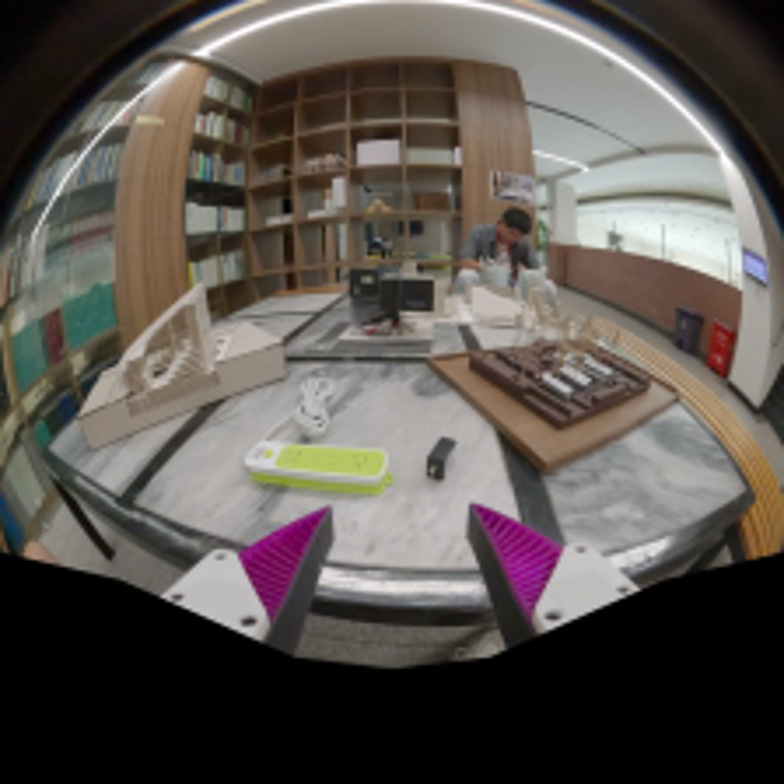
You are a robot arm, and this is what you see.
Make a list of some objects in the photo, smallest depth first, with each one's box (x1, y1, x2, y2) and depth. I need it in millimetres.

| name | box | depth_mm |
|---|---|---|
| green white power strip | [245, 441, 392, 494] | 375 |
| small black object | [427, 438, 455, 480] | 378 |
| brown architectural model | [469, 340, 651, 430] | 528 |
| white architectural model | [80, 284, 287, 448] | 530 |
| white architectural model | [469, 287, 525, 326] | 1224 |

